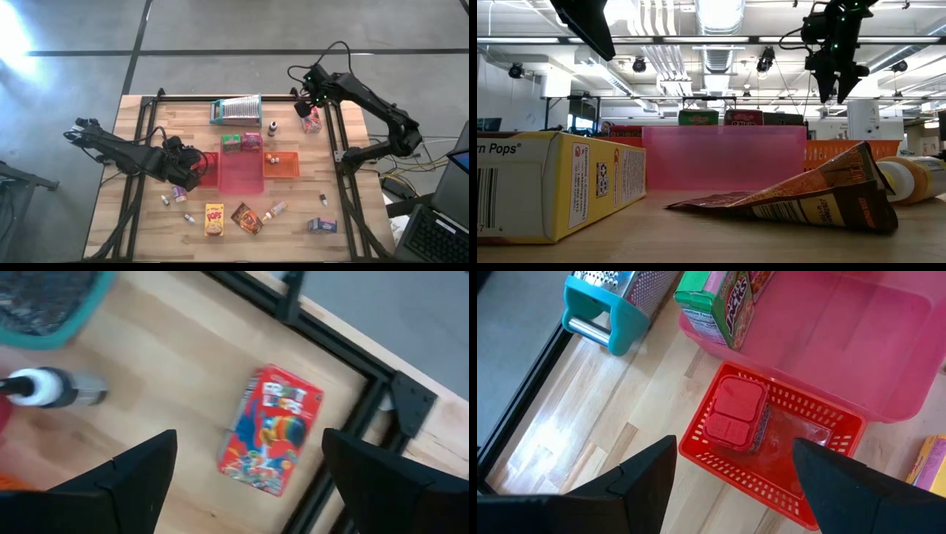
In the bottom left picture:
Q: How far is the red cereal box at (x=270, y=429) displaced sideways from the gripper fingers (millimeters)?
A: Right by 27 mm.
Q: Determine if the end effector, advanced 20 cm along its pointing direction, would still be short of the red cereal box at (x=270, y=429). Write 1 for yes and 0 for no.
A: 0
